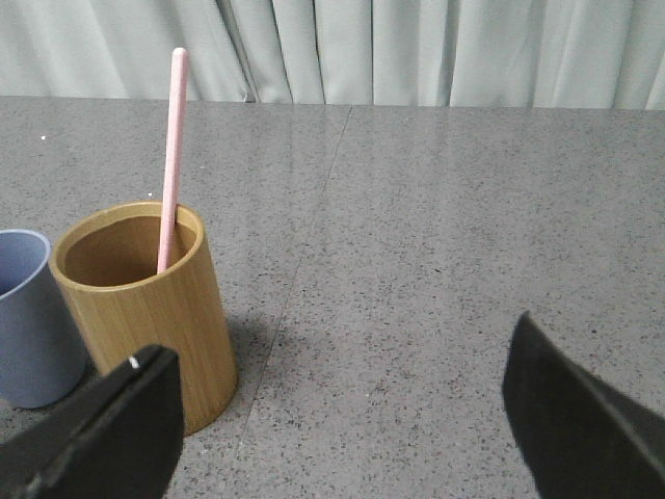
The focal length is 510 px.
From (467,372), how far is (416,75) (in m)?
0.48

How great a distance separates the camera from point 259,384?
35.9 cm

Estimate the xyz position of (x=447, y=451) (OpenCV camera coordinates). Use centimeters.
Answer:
(7.2, 13.0, 31.4)

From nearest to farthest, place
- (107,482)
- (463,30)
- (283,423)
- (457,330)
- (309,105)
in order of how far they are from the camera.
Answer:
(107,482)
(283,423)
(457,330)
(463,30)
(309,105)

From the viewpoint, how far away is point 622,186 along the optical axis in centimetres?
53.9

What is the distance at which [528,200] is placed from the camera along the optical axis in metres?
0.53

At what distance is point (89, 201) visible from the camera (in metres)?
0.57

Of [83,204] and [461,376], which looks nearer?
[461,376]

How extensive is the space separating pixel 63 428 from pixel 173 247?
24.9 cm

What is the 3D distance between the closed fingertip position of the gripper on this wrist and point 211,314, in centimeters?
19.6

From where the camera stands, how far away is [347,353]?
378mm

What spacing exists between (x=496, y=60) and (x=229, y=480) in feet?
1.99

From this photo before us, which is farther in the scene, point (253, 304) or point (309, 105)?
point (309, 105)

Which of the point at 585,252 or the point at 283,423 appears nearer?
the point at 283,423

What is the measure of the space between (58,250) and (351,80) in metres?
0.54

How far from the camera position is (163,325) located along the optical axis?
272 mm

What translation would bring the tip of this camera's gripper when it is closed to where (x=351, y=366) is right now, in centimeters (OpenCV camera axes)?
(1.3, 6.1, 25.2)

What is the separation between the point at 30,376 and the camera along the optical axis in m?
0.33

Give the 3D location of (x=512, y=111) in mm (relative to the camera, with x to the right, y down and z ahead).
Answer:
(250, -171, 701)

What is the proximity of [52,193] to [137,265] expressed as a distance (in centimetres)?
32.1

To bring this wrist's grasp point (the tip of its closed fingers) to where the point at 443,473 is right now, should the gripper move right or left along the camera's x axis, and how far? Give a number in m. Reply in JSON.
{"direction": "right", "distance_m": 0.064}

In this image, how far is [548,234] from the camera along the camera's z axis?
48.0 cm

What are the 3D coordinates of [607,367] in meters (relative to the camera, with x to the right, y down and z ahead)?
(0.192, 0.090, 0.357)

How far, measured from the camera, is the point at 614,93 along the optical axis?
68.4 cm

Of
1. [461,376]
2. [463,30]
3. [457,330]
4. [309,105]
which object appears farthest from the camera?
[309,105]

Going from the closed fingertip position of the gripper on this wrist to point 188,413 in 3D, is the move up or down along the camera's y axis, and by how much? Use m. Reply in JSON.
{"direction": "down", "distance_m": 0.077}

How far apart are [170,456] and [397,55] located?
2.201 ft
